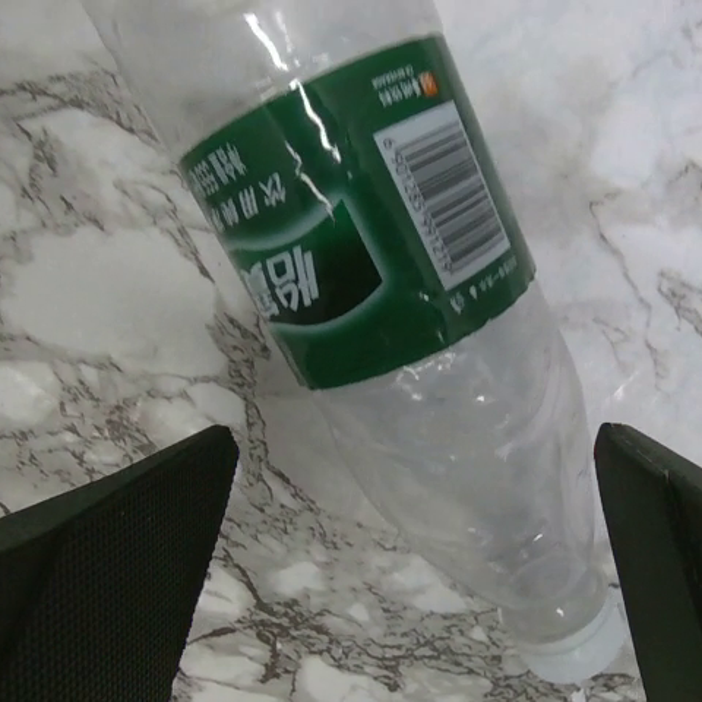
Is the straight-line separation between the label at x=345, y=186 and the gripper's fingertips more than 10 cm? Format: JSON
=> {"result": false}
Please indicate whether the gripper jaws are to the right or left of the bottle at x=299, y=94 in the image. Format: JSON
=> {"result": "right"}
